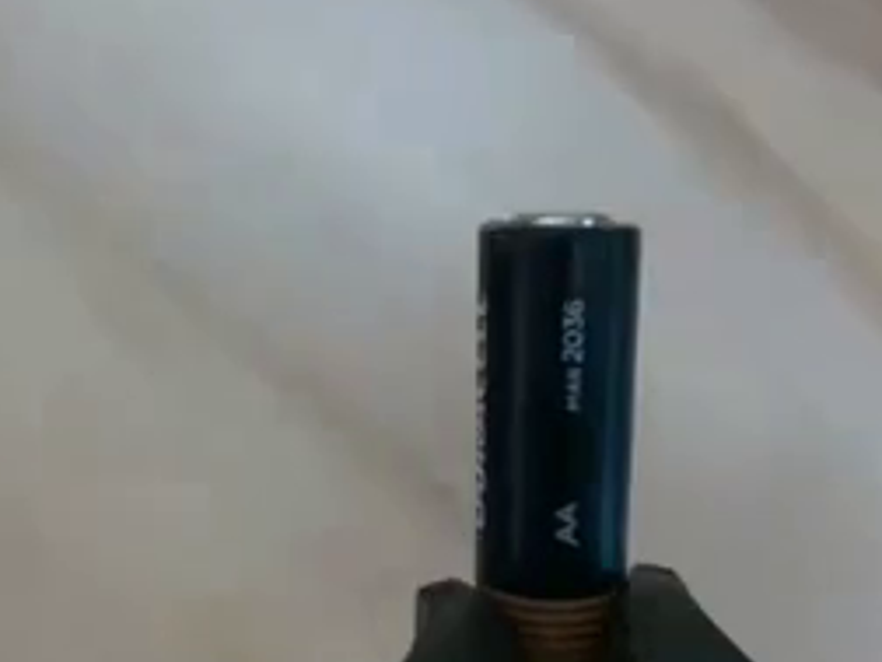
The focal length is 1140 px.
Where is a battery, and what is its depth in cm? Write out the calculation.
Location: (561, 260)
Edges: (473, 482), (627, 486)
Size in pixels = √((627 − 473)² + (486 − 482)²) = 154 px
True size ≈ 1.3 cm
Distance = focal length × true size ÷ size in pixels = 1140 × 1.3 ÷ 154 = 9.6 cm
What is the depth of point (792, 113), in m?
0.147
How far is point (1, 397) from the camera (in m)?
0.159
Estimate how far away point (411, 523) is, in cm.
15.6
